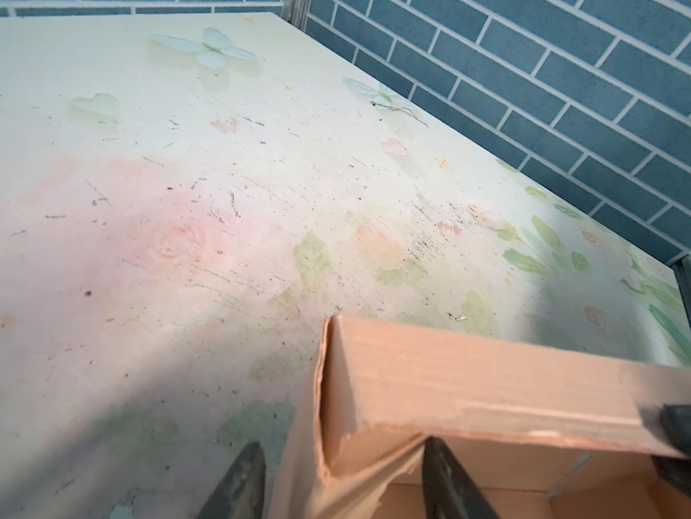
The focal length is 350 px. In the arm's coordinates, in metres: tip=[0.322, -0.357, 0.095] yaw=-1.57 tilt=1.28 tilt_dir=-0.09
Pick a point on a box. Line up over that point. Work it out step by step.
Box: pixel (545, 419)
Where the gripper would land: (338, 454)
Offset right in the image ≈ 0.049 m
Offset up in the image ≈ 0.005 m
Image right, in the arm's axes = (cos(yaw), sin(yaw)) = (cos(-1.57), sin(-1.57)) = (0.001, -1.000)
Image up, in the arm's axes = (-sin(yaw), cos(yaw)) = (1.000, 0.001)
Move = offset right * image right + offset up * image up = 0.049 * (0.001, -1.000) + 0.005 * (1.000, 0.001) = (0.005, -0.049) m
Goal = tip + move = (0.322, -0.357) + (0.005, -0.049) = (0.327, -0.406) m
Length of the move = sqrt(0.005^2 + (-0.049)^2) = 0.049 m
Lined up already (within 0.02 m)? 0.049 >= 0.02, so no
